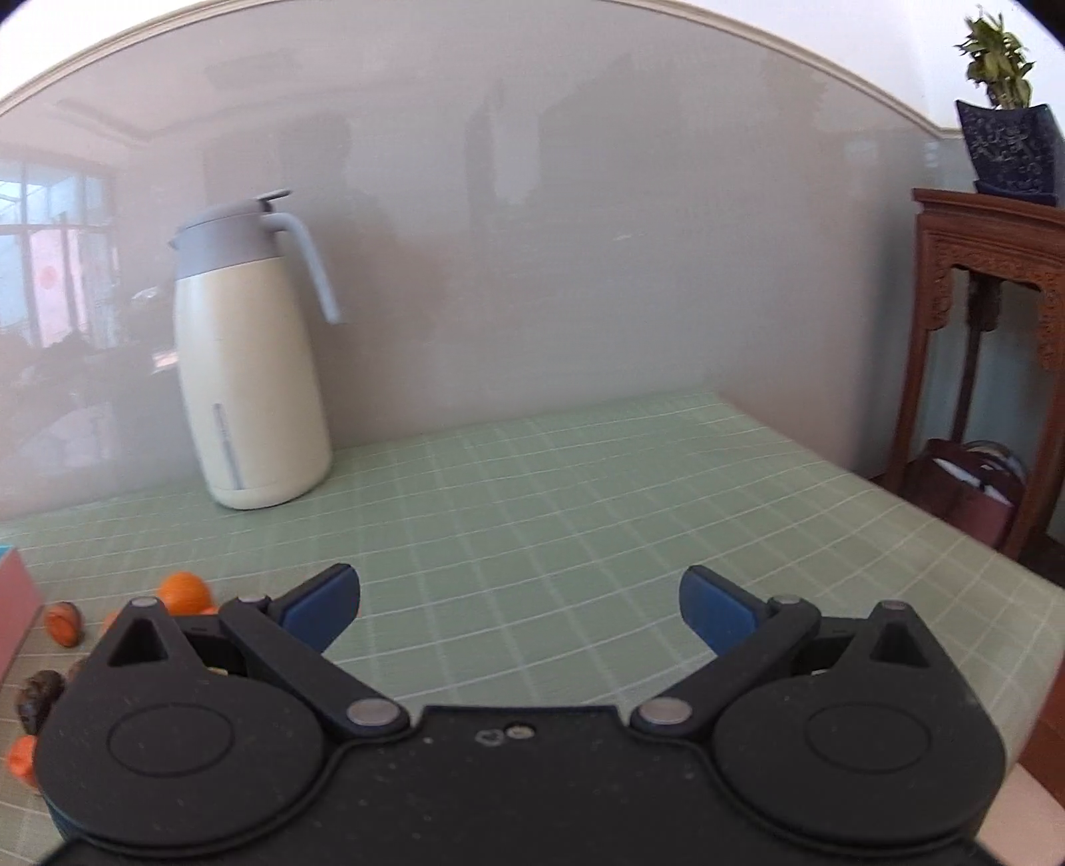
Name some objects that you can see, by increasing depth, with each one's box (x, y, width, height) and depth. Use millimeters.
1. orange fruit: [156, 572, 57, 44], 242 mm
2. cream thermos jug: [172, 191, 168, 318], 361 mm

